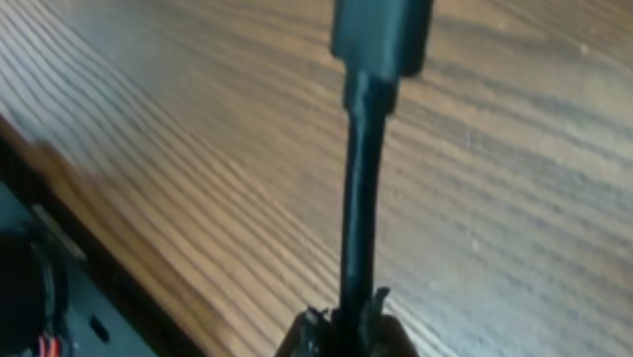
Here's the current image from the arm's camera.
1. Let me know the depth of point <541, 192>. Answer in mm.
236 mm
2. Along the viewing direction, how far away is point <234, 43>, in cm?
31.1 cm
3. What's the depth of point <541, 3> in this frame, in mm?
232 mm
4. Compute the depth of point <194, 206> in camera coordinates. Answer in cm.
32.8 cm
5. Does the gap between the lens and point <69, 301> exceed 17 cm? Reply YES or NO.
YES
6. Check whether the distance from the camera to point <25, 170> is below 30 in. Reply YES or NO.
YES
